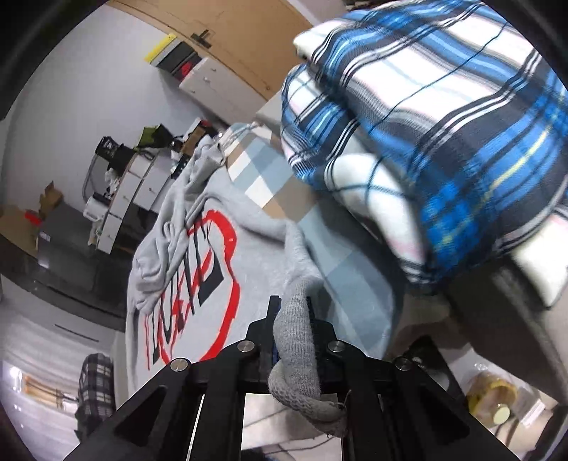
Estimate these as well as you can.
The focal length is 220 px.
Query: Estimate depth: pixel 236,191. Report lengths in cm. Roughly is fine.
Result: Approximately 28 cm
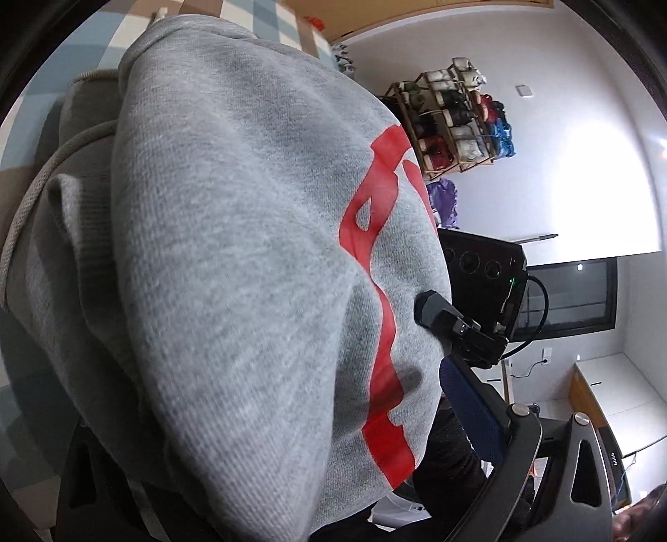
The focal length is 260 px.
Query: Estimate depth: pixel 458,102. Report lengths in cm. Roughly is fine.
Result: Approximately 88 cm
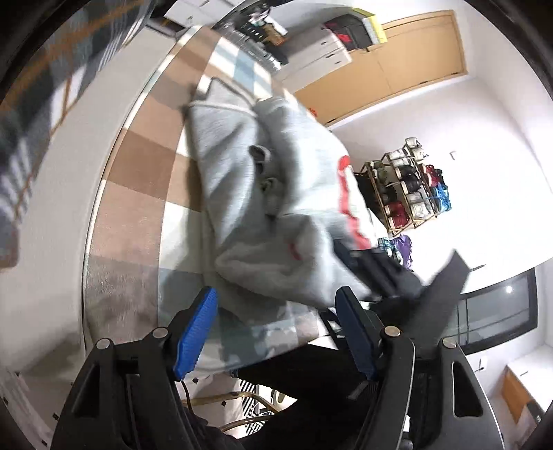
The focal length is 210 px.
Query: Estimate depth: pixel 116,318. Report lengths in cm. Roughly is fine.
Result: Approximately 13 cm
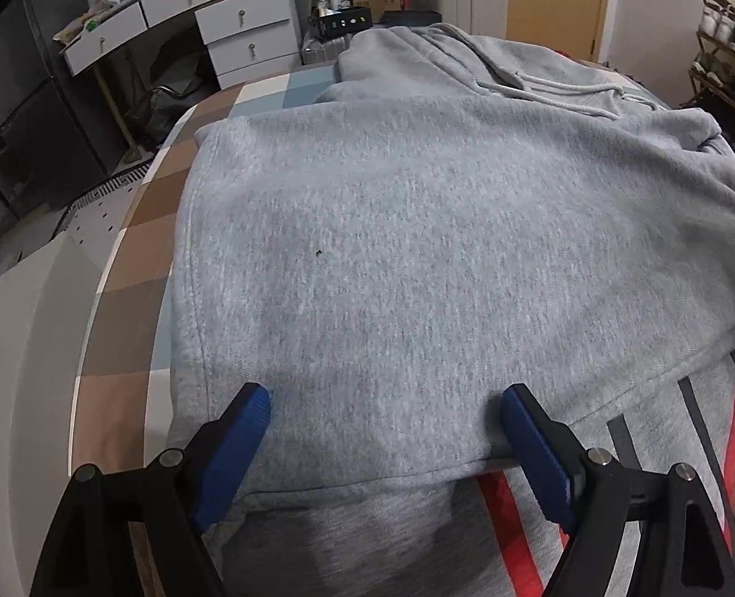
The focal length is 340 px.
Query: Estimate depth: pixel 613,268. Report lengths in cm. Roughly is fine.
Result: Approximately 13 cm
